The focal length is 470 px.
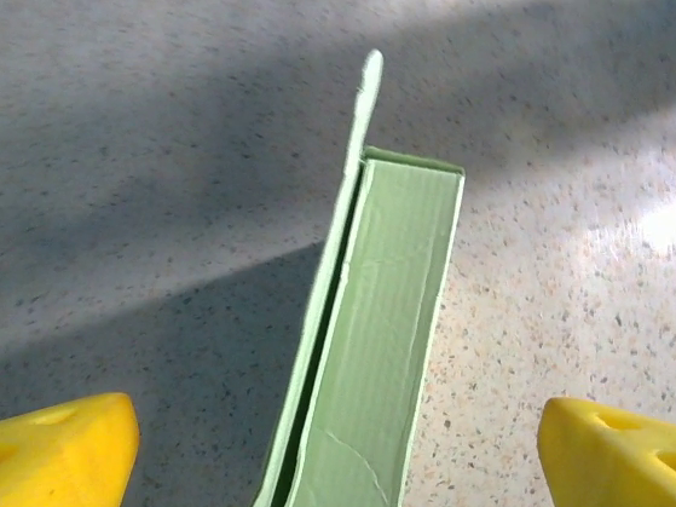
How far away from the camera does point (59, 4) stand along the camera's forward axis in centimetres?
34.5

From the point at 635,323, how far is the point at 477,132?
0.468 ft

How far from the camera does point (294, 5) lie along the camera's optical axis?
13.09 inches

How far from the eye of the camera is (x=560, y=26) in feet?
1.034

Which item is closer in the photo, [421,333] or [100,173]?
[421,333]

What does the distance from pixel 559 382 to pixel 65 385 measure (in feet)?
0.905

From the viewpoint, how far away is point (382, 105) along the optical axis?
306mm

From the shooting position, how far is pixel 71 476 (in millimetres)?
72

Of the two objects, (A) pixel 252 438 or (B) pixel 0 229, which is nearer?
(A) pixel 252 438

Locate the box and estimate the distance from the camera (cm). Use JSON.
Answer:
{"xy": [379, 361], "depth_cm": 16.5}

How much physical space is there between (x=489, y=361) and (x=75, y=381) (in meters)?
0.235

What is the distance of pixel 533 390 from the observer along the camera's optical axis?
0.253 metres

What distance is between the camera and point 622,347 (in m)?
0.256

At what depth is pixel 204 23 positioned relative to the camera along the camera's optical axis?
1.091 feet

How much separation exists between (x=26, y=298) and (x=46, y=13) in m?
0.217

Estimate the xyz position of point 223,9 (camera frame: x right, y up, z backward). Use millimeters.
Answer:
(-83, 177, -335)

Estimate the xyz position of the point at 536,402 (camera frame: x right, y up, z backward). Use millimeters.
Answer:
(105, -79, -251)
